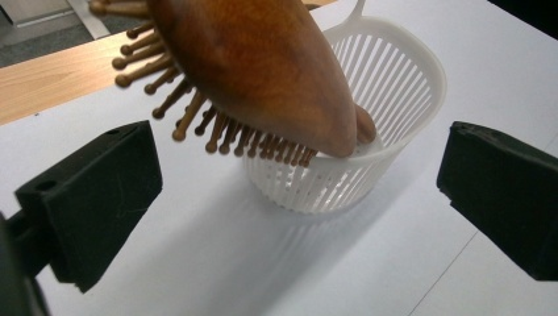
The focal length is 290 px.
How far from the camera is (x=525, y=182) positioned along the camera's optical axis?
0.065 metres

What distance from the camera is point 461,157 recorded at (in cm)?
8.1

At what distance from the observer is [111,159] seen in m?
0.069

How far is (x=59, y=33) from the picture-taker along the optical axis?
1172mm

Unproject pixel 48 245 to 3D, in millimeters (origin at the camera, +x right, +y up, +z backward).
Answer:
(-46, -17, -56)

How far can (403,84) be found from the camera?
214 mm

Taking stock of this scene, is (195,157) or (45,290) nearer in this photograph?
(45,290)

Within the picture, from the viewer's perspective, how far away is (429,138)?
10.96 inches

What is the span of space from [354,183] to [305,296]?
3.27 inches

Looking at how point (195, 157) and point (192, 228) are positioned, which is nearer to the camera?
point (192, 228)

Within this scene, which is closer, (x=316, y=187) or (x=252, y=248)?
(x=316, y=187)

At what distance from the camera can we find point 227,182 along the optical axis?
22.8cm

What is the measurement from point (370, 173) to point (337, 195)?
0.083 ft

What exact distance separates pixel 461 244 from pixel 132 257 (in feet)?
0.804

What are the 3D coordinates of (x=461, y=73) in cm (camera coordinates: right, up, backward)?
(21.9, 10.2, -34.0)

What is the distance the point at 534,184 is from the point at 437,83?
0.452 feet

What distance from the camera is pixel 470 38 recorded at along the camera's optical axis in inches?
15.12
